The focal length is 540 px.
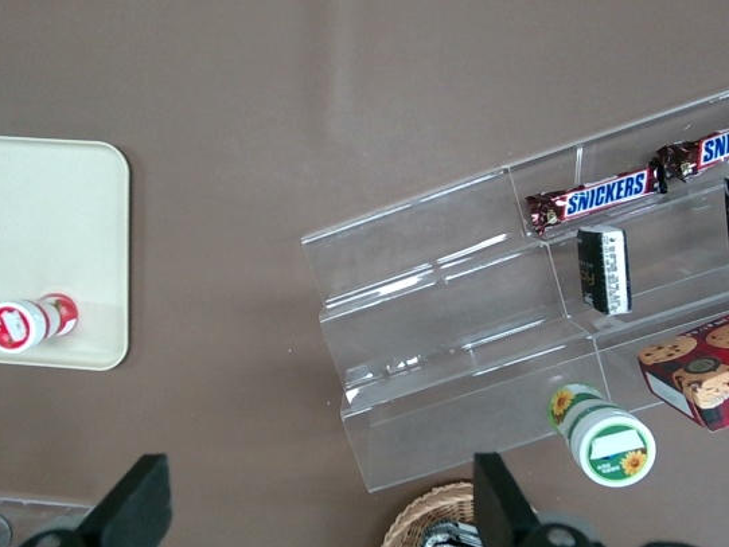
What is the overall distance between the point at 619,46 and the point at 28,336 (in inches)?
25.70

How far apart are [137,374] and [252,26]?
1.319 feet

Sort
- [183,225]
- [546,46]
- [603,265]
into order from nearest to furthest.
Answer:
1. [603,265]
2. [546,46]
3. [183,225]

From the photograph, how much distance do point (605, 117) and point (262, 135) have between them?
1.165 feet

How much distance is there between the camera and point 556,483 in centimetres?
60.6

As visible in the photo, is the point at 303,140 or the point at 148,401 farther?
the point at 148,401

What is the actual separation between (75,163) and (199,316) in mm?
213

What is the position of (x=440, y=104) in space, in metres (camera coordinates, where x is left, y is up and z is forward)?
(-0.079, 0.176, 0.554)

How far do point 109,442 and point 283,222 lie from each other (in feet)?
1.099

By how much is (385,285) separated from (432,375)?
4.24 inches

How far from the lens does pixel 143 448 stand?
64.2cm

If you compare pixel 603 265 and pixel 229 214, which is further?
pixel 229 214

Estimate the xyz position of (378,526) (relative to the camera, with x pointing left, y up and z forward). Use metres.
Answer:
(-0.016, -0.295, 0.623)

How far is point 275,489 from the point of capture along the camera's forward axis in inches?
24.54

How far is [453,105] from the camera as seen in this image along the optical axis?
554 millimetres

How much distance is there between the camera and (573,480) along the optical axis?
60.4cm

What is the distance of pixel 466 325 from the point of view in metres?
0.584

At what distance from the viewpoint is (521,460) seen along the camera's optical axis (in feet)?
2.007

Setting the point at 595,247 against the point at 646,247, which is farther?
the point at 646,247

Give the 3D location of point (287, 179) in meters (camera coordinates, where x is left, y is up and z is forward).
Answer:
(0.083, 0.101, 0.572)

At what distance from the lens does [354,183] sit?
56.8cm

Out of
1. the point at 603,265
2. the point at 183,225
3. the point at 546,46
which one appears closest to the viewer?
the point at 603,265

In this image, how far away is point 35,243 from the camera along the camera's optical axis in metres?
0.598
